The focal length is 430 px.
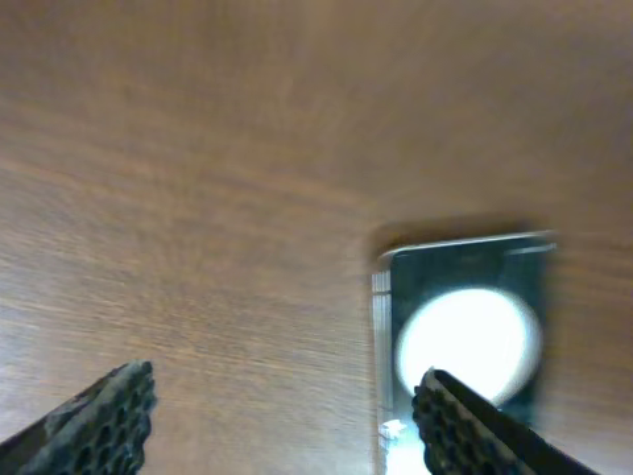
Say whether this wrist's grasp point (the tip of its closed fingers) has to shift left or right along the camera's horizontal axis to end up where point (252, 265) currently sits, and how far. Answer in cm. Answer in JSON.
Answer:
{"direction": "left", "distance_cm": 1.8}

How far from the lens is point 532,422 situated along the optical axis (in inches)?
7.86

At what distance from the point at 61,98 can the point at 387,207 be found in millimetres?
122

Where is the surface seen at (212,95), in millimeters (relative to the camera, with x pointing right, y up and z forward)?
(-36, 49, 147)

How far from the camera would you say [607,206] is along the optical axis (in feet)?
0.597

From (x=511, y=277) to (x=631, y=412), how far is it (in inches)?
4.03

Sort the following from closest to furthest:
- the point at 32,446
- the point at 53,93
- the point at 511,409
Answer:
the point at 32,446 < the point at 53,93 < the point at 511,409

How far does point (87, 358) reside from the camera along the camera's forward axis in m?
0.159

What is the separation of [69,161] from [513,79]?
0.164m

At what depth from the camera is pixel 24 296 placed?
0.151 meters

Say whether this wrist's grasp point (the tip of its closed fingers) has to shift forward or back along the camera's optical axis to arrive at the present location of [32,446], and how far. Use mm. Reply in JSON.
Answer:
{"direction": "back", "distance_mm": 37}

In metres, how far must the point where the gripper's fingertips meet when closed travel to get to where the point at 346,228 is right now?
0.082

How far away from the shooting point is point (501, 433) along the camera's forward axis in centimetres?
6.7

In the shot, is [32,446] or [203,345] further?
[203,345]

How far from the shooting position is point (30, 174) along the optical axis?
14.3cm

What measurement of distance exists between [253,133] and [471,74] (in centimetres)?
8.3

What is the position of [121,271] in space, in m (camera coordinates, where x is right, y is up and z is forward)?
(-0.072, -0.012, 0.155)

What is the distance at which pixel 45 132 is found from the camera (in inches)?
5.53

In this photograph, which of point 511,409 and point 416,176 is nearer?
point 416,176

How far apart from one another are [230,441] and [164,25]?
16.1 cm

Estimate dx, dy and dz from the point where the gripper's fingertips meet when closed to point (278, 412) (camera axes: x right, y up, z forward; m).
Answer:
(-0.010, -0.039, 0.083)

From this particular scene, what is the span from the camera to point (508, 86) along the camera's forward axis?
0.164m

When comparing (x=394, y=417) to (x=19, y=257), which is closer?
(x=19, y=257)

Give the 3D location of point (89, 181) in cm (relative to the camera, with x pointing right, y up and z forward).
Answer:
(-8.0, 2.0, 14.6)

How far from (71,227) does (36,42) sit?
0.062m

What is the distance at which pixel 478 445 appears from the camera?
7.2 cm

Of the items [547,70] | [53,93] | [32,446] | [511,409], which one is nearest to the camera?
[32,446]
